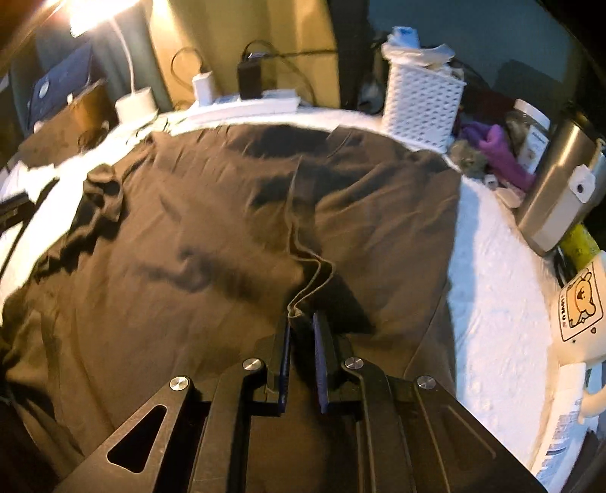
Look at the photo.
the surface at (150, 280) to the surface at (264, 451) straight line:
13.7 cm.
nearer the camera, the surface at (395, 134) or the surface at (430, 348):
The surface at (430, 348).
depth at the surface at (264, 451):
8.8 cm.
